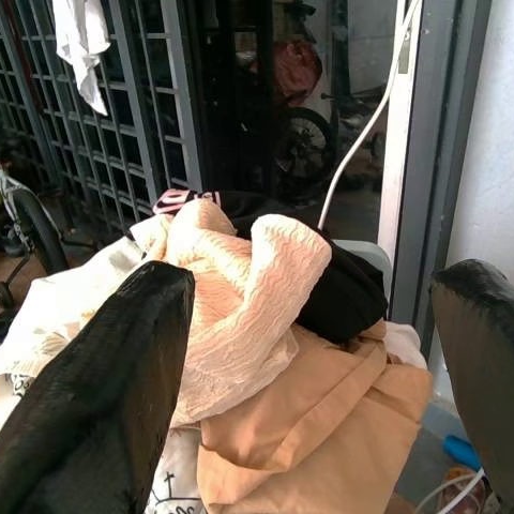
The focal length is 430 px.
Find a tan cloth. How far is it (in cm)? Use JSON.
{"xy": [319, 443], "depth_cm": 27.0}
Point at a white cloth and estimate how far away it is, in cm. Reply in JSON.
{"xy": [79, 18], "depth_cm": 111.2}
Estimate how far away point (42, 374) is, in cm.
6.3
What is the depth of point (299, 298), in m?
0.279
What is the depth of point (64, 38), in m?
1.168
